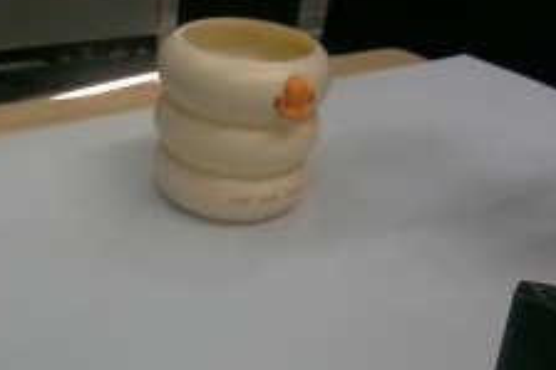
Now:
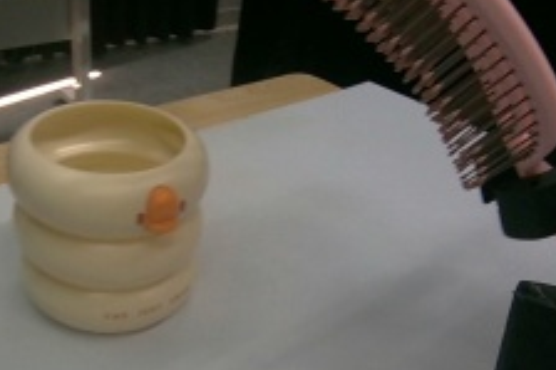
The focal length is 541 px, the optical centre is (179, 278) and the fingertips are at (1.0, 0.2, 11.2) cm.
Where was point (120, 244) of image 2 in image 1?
[253, 131]
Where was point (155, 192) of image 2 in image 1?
[290, 80]
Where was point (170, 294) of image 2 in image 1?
[287, 188]
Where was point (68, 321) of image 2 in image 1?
[194, 208]
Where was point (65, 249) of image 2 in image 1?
[204, 133]
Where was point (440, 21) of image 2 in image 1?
out of view
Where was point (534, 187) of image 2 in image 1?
out of view
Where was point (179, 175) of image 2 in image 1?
[311, 69]
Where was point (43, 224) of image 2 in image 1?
[186, 111]
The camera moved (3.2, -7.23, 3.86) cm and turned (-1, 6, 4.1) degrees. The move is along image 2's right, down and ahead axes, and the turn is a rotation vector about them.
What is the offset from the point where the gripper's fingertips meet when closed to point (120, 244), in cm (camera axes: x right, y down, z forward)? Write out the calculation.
Match in image 1: (253, 131)
Lens distortion: small
With the camera's turn undone = (253, 131) rotated by (1, -6, -4.1) degrees = (185, 119)
Disparity in y = 119 - 244 = -125 px
Pixels from centre = 119 - 278 = -159 px
Depth = (focal length × move down - pixels from centre × move ahead) / disparity = (541 × (-7.23) - (-159) × 3.86) / (-125) = (-3911.43 - (-613.74)) / (-125) = -3297.69 / (-125) = 26.4 cm
Right of the camera = (x - centre x) × depth / focal length = (120 - 179) × 26.4 / 541 = -2.9 cm
Down from the camera = (y - centre y) × depth / focal length = (244 - 278) × 26.4 / 541 = -1.7 cm
Offset = (right, down, depth) - fingertips = (-2.9, -1.7, 26.4) - (1.0, 0.2, 11.2) = (-3.9, -1.9, 15.2) cm
Between the fingers? no
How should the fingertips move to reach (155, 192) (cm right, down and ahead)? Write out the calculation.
Match in image 1: (290, 80)
Lens distortion: small
With the camera's turn undone = (290, 80) rotated by (1, -6, -4.1) degrees = (218, 67)
Disparity in y = 67 - 192 = -125 px
Pixels from centre = 67 - 278 = -211 px
Depth = (focal length × move down - pixels from centre × move ahead) / disparity = (541 × (-7.23) - (-211) × 3.86) / (-125) = (-3911.43 - (-814.46)) / (-125) = -3096.97 / (-125) = 24.8 cm
Right of the camera = (x - centre x) × depth / focal length = (155 - 179) × 24.8 / 541 = -1.1 cm
Down from the camera = (y - centre y) × depth / focal length = (192 - 278) × 24.8 / 541 = -3.9 cm
Offset = (right, down, depth) - fingertips = (-1.1, -3.9, 24.8) - (1.0, 0.2, 11.2) = (-2.1, -4.1, 13.6) cm
Between the fingers? no
